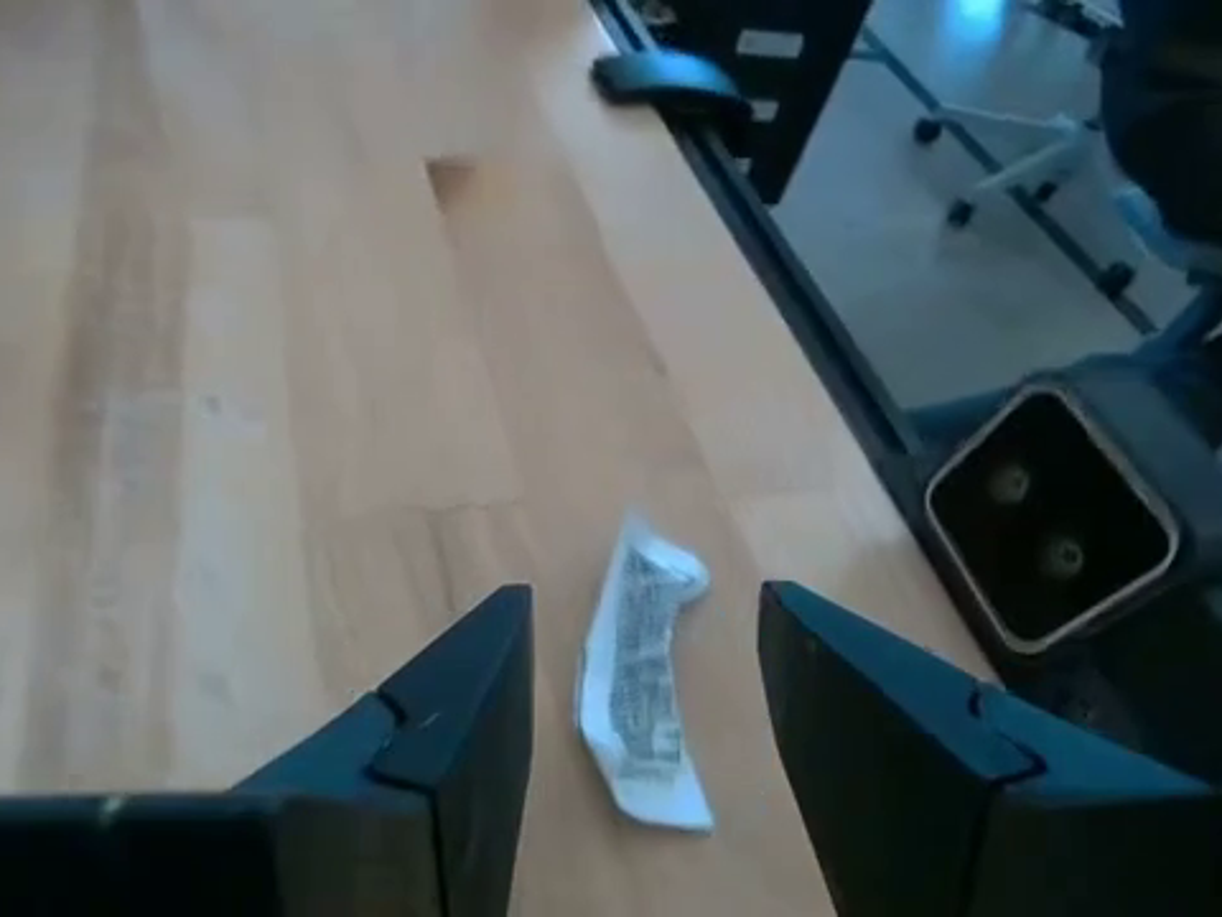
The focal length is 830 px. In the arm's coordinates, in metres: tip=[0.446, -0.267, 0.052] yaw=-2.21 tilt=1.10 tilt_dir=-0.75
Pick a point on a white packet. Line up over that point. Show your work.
White packet: pixel (627, 717)
Spot straight below the gripper: (560, 759)
Offset right in the picture ≈ 0.012 m
Offset up in the picture ≈ 0.008 m
Picture right, in the arm's axes = (cos(yaw), sin(yaw)) = (cos(-2.21), sin(-2.21)) = (-0.597, -0.803)
Picture up, in the arm's axes = (-sin(yaw), cos(yaw)) = (0.803, -0.597)
Move = offset right · picture right + offset up · picture up = 0.012 · (-0.597, -0.803) + 0.008 · (0.803, -0.597) = (-0.001, -0.014) m
Target = tip + move = (0.446, -0.267) + (-0.001, -0.014) = (0.445, -0.281) m
Length of the move = √((-0.001)² + (-0.014)²) = 0.014 m
Already lined up (within 0.02 m)? 0.014 < 0.02, so yes
